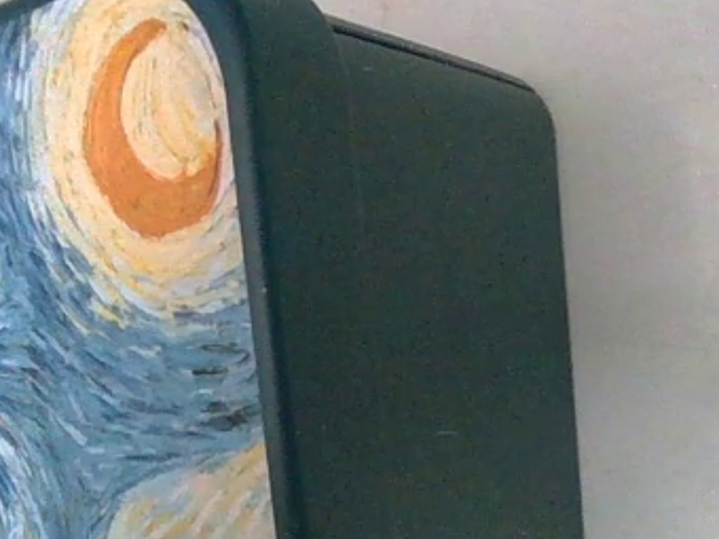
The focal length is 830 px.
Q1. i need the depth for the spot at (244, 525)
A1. 0.077 metres

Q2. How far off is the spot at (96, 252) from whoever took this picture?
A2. 0.087 metres

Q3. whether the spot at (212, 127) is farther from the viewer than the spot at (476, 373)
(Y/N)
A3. N

